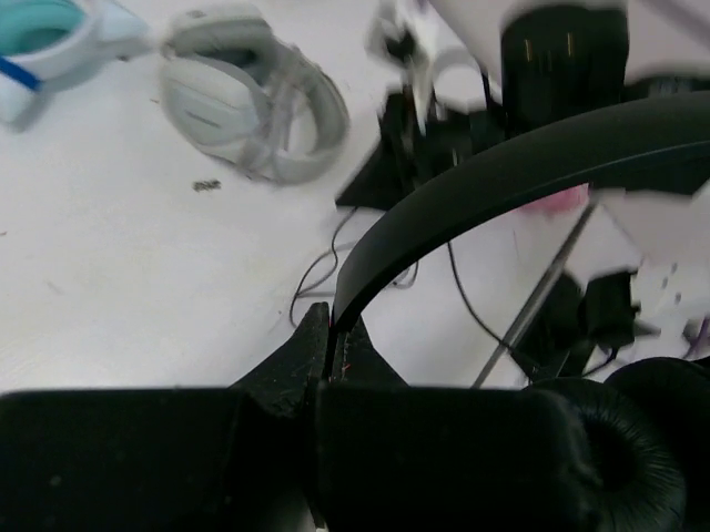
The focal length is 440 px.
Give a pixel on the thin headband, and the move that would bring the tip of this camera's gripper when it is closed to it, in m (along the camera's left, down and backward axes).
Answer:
(499,166), offset (-0.039, -0.040, 0.052)

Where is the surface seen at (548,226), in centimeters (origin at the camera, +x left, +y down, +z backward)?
(-31.8, -7.1, -71.3)

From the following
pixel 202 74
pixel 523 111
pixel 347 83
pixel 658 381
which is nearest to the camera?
pixel 658 381

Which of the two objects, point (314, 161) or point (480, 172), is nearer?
point (480, 172)

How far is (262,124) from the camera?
43.8cm

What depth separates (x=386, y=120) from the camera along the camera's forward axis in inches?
12.83

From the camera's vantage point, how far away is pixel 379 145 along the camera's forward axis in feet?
1.156

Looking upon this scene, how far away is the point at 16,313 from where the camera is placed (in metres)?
0.357

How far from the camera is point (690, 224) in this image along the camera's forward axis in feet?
2.333

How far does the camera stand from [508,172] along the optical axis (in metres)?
0.096

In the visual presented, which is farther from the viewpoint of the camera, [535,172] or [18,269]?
[18,269]

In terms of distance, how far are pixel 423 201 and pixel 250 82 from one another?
378 mm

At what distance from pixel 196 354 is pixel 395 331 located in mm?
225

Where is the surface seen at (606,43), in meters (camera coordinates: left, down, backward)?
(-0.143, -0.129, -0.245)

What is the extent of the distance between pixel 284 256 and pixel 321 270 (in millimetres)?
45

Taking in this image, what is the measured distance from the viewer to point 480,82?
2.474 ft

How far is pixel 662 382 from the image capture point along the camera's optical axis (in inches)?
7.02

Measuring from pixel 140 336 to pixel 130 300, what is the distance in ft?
0.113
